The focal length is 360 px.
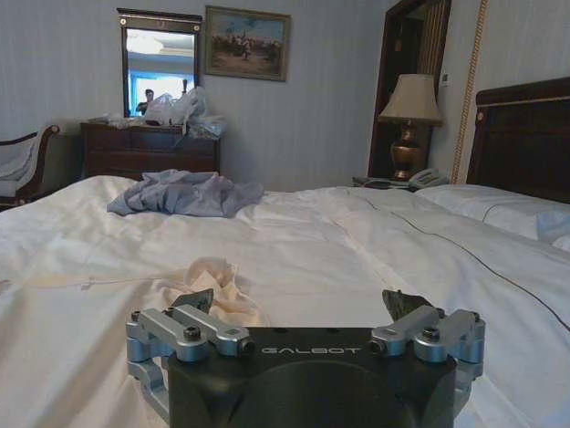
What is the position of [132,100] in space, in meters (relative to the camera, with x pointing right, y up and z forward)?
(-1.460, 1.085, 3.391)

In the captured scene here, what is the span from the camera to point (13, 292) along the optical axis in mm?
570

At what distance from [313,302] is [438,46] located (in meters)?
2.586

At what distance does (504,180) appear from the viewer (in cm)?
186.4

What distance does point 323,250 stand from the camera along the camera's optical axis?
0.892 meters

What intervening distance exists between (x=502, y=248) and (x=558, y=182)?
106.5 centimetres

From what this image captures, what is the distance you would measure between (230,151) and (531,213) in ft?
9.408

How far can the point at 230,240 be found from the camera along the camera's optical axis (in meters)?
0.932

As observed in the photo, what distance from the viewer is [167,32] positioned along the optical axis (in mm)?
3305

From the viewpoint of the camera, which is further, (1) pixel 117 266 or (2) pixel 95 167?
(2) pixel 95 167

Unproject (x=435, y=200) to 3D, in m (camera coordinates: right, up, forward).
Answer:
(0.724, 0.066, 1.722)

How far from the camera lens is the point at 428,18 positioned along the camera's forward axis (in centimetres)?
270.2

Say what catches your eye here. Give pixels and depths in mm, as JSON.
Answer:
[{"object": "cream fabric", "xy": [217, 280], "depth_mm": 647}]

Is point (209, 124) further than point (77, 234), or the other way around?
point (209, 124)

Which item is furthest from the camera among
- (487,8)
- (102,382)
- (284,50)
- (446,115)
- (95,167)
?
(284,50)

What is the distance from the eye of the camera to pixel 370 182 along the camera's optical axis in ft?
8.041

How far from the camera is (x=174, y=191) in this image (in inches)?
47.06

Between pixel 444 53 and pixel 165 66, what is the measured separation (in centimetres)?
243.7
